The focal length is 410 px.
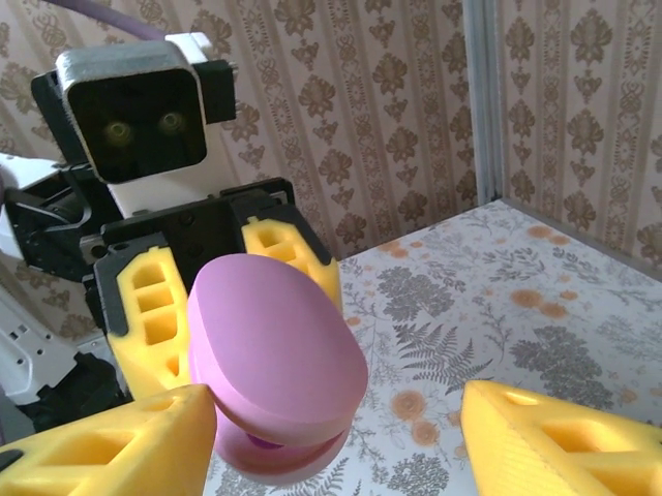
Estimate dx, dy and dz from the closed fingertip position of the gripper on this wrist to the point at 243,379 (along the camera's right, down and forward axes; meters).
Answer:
(-0.021, -0.007, -0.006)

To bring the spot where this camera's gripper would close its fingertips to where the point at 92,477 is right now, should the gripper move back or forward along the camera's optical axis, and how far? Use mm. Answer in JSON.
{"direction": "back", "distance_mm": 36}

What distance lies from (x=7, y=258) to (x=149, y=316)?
732mm

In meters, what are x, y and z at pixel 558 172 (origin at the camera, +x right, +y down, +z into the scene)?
(0.393, -0.133, 0.703)

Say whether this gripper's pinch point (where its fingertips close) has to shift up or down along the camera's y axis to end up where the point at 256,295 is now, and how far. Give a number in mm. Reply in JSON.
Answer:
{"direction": "up", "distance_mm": 23}

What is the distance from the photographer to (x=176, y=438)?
0.073 m

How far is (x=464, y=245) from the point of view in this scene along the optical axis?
0.720m

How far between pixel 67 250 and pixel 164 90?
0.172m

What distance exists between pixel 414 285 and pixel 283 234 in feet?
1.725

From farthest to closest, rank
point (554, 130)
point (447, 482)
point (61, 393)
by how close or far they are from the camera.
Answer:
point (554, 130)
point (61, 393)
point (447, 482)

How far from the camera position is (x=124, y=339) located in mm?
122

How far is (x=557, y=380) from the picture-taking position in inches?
17.73

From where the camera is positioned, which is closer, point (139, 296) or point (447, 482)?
point (139, 296)

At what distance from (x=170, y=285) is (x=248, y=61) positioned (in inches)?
24.30

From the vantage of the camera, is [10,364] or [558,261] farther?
[558,261]

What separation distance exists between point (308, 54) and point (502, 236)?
1.513 feet

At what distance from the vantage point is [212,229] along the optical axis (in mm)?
179

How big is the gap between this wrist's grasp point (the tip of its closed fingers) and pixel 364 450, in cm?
39.3

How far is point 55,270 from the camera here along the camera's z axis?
10.71 inches

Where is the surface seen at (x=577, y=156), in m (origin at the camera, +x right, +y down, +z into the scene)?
(0.397, -0.148, 0.651)

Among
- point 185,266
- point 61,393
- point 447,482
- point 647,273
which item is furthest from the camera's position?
point 647,273

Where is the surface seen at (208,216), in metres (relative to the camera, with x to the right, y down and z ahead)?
(-0.055, -0.014, 0.177)

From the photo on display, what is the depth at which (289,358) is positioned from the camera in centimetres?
9.5

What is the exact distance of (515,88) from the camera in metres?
0.729

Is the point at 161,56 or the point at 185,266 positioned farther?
the point at 185,266

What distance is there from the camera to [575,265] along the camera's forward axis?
60.5 centimetres

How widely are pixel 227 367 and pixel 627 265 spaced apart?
0.668 meters
